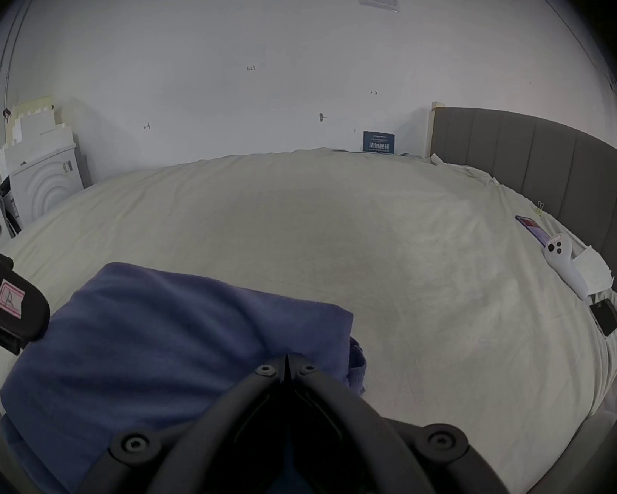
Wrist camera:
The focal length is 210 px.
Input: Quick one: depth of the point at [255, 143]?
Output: 1006 mm
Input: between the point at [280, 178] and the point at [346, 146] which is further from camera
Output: the point at [346, 146]
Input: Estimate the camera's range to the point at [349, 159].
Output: 681 mm
